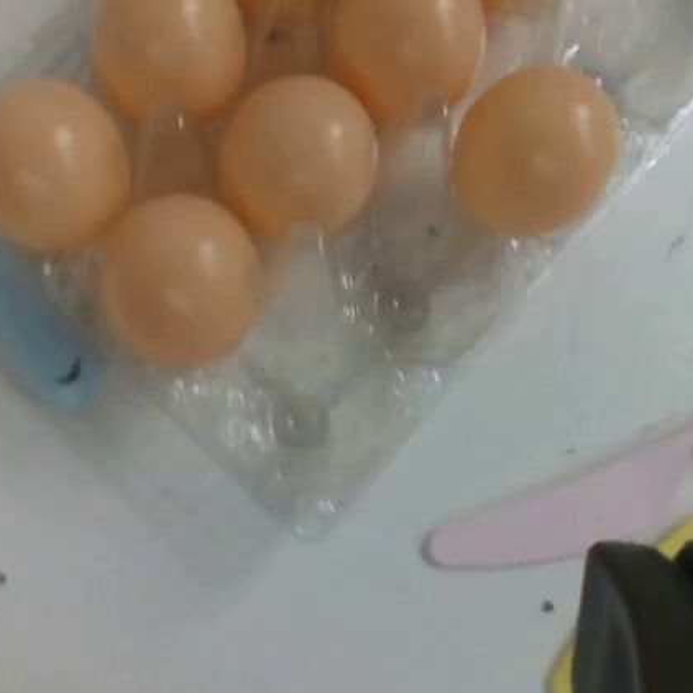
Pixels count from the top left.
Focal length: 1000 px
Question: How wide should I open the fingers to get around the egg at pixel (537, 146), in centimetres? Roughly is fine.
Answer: 5 centimetres

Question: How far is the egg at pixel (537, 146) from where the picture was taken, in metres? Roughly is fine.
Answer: 0.27 metres

